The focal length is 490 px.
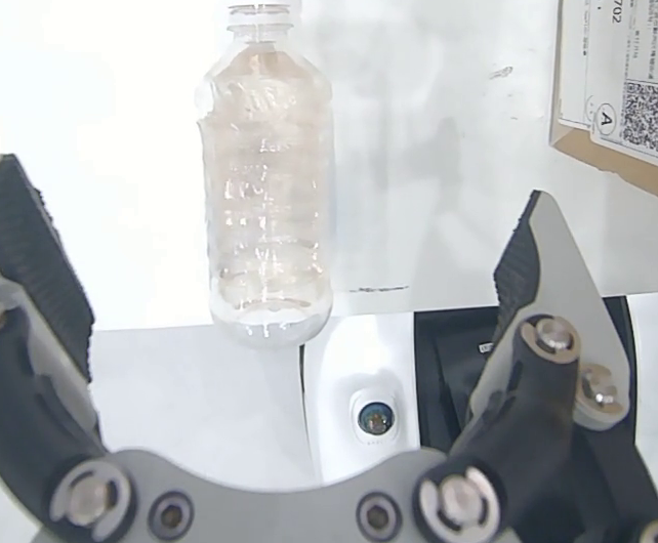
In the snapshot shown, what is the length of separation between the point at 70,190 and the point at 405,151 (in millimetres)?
199

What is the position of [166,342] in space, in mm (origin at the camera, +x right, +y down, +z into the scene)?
(-347, 153, 1063)

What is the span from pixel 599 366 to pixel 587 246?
0.848 ft

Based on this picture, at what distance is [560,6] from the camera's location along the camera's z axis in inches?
9.87

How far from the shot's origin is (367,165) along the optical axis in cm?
28.4

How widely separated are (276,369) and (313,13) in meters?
0.946

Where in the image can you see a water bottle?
[268, 180]

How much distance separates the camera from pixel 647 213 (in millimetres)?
317

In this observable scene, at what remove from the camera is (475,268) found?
0.324 meters

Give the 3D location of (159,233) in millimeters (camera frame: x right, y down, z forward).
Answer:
(-103, -22, 291)

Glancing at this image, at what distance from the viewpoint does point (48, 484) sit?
0.220ft

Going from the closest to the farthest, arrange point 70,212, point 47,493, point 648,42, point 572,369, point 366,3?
point 47,493
point 572,369
point 648,42
point 366,3
point 70,212

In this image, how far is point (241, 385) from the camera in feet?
3.682

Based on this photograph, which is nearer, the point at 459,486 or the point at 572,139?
the point at 459,486

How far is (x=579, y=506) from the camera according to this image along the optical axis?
83 millimetres

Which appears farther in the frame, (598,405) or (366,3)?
(366,3)

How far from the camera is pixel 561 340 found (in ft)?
0.306

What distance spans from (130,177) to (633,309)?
70.2 centimetres
